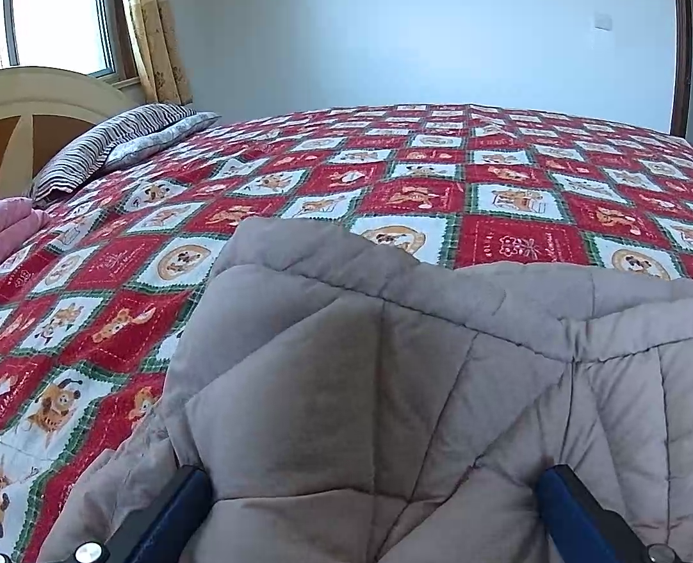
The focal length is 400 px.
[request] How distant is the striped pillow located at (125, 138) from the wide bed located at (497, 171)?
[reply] 1072 mm
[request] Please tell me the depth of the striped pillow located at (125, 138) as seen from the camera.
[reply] 1011 mm
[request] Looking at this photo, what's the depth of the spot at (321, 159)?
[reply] 551 mm
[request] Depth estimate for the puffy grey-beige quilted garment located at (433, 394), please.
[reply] 100 mm
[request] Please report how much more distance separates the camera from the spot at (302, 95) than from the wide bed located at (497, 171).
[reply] 1521 mm
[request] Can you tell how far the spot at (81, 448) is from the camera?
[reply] 170 mm
